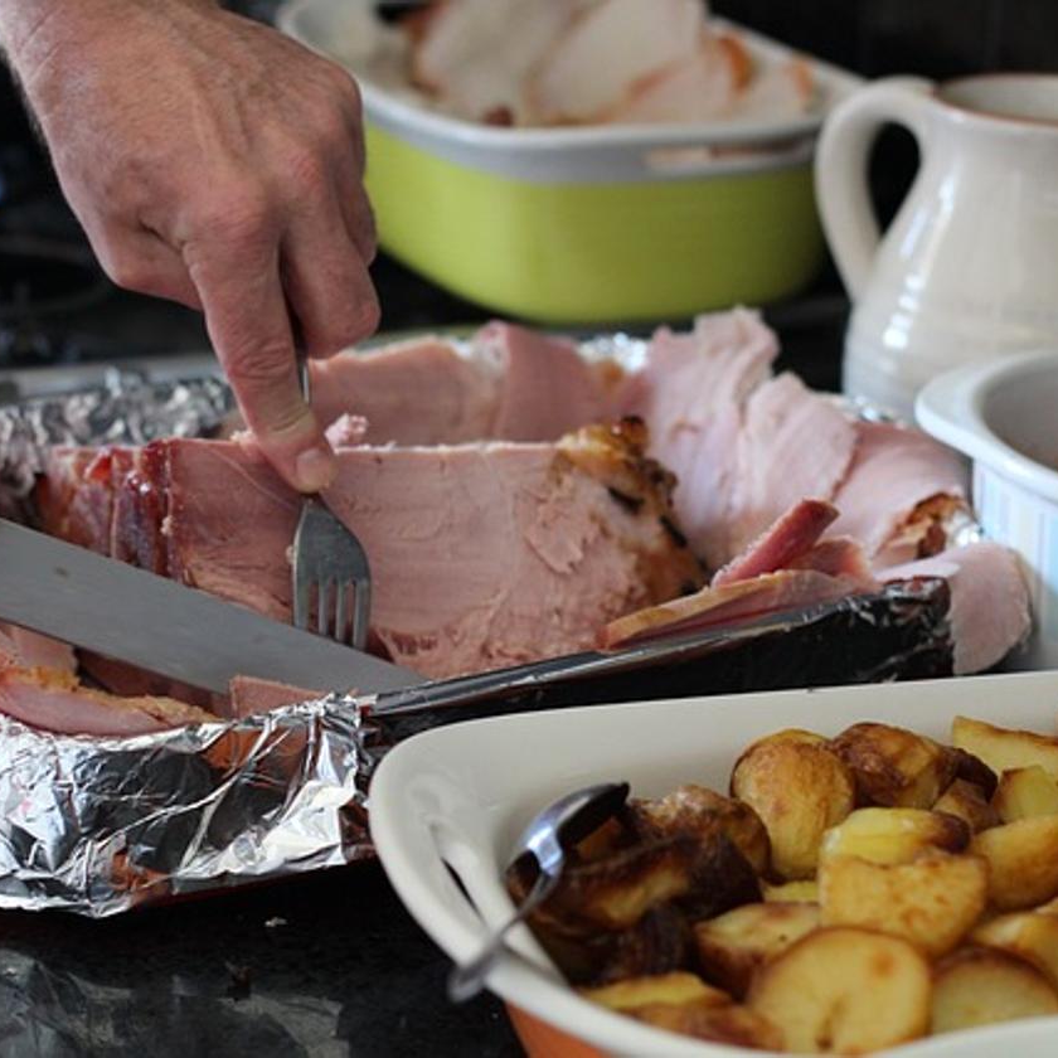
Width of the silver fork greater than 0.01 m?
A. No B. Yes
B
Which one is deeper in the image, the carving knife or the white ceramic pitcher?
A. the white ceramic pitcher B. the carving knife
A
